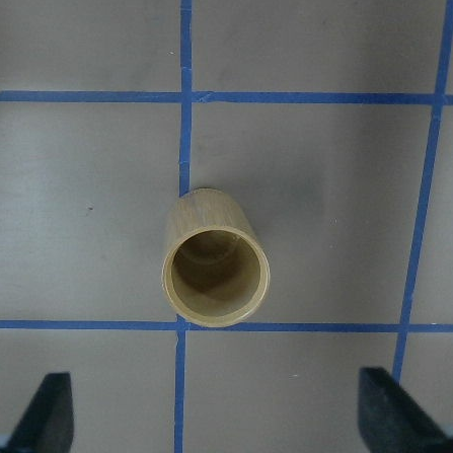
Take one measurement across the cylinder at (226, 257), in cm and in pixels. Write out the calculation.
True span ≈ 7.7 cm
Edge pixels: (164, 257), (266, 257)
Span in the image = 266 - 164 = 102 px
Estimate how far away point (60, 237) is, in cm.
48.1
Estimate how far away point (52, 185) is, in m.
0.47
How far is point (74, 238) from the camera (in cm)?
48.1
